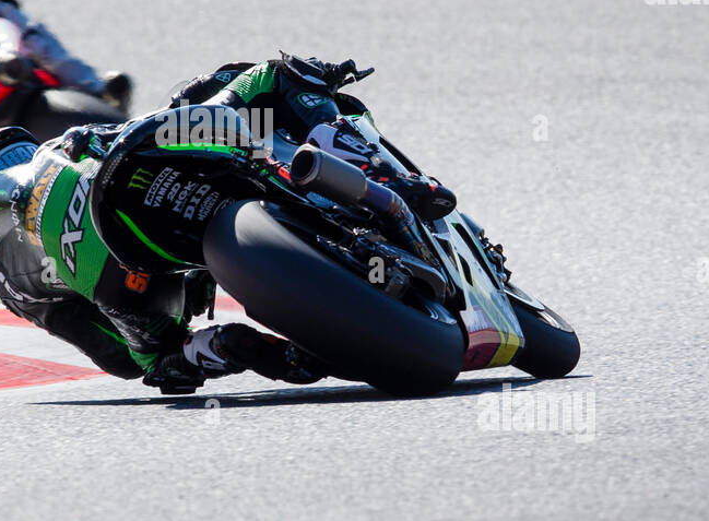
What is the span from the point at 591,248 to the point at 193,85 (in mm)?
3873

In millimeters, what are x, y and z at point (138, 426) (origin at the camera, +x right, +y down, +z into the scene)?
(-517, 397, 8419)

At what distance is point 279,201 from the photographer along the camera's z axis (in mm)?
8452

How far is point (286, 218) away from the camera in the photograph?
8.24 meters

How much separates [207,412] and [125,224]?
508 mm

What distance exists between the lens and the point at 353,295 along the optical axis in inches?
314

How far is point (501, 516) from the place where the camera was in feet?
21.6

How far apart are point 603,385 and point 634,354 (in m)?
0.89

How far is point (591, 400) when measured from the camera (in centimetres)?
856

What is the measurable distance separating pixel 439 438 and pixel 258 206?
830mm

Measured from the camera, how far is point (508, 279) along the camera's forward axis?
935 cm

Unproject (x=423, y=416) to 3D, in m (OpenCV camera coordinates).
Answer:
(0.16, 0.36, 8.11)

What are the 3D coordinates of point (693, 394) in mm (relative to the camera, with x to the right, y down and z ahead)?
(820, 325, 8588)

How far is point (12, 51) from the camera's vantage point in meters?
13.5

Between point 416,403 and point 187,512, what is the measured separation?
1.69 metres

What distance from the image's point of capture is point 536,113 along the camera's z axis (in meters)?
16.6

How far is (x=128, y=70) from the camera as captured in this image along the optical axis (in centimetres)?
1820

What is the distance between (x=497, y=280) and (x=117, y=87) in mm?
4684
